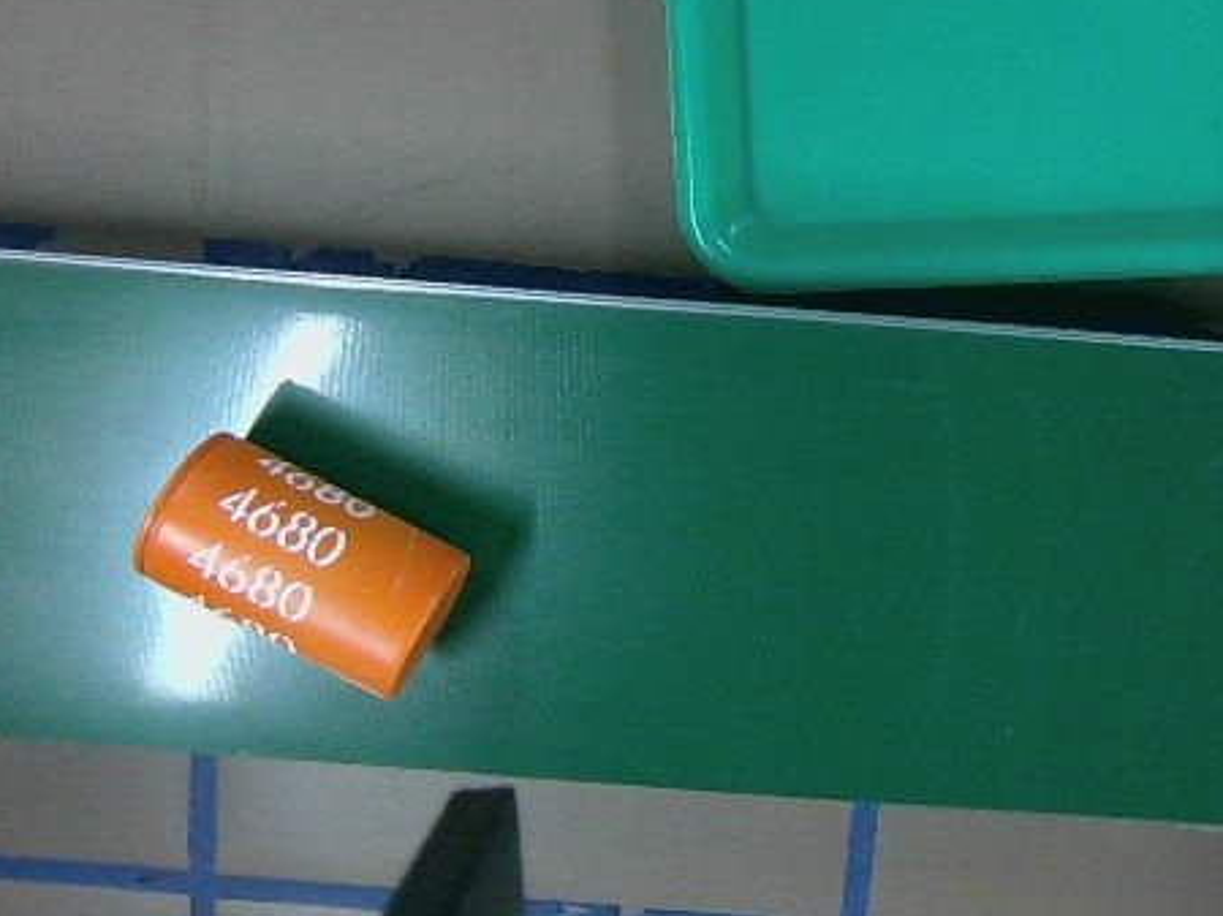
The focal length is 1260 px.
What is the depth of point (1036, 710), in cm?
39.2
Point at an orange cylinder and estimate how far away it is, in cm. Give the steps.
Position in the image: (256, 536)
Opposite edges: (164, 491), (435, 630)
Size in the image = sqrt((435 - 164)^2 + (630 - 491)^2) = 305 px
Real size ≈ 8.5 cm
Depth = focal length * real size / size in the image = 1260 * 8.5 / 305 = 35.1 cm
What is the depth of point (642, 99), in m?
0.43
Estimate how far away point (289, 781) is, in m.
0.47
